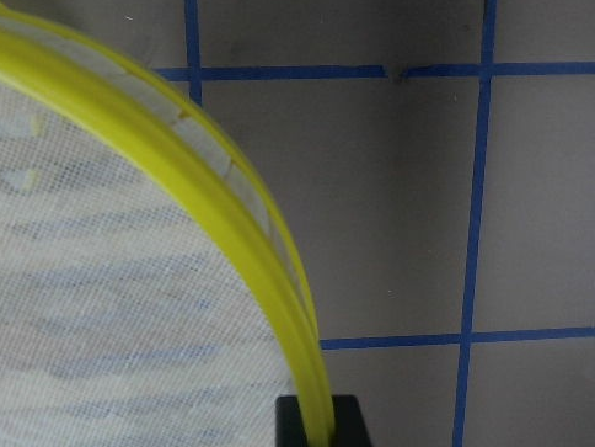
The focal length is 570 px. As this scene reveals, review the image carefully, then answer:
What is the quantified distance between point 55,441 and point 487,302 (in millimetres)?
430

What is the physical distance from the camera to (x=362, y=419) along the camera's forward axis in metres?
0.143

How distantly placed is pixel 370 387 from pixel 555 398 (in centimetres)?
18.2

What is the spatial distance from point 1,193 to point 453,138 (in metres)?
0.397

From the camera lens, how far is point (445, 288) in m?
0.515

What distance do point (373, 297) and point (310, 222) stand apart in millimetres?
91

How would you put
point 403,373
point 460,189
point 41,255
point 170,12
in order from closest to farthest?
point 41,255
point 170,12
point 460,189
point 403,373

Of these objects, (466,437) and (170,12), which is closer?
(170,12)

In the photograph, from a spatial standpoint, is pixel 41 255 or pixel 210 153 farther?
pixel 41 255

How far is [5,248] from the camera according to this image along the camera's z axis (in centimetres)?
15.2

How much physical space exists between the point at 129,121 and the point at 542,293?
49.7 cm

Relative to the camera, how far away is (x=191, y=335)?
157mm

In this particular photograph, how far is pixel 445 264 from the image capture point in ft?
1.667

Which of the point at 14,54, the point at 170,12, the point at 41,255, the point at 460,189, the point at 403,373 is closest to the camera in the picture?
the point at 14,54

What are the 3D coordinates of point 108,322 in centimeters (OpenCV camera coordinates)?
(-5.3, 2.8, 15.8)

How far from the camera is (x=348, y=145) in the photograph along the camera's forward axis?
1.548ft

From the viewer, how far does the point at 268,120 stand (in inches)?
18.09

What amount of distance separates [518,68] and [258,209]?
1.346 feet

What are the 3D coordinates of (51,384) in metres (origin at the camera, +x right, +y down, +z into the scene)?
(-0.072, 0.047, 0.163)

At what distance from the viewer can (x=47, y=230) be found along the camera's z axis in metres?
0.150

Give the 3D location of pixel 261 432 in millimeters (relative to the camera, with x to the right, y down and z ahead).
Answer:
(-11, 61, 165)

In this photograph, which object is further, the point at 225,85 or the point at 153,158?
the point at 225,85

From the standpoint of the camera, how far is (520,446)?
22.31 inches
